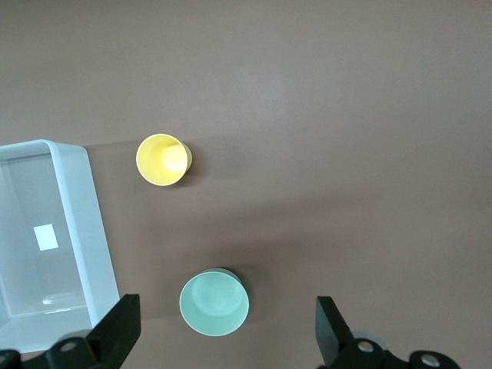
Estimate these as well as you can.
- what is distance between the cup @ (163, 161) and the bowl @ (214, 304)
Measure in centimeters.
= 28.4
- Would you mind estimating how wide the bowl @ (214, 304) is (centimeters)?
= 12.1
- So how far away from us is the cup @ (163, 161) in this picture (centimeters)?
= 52.2
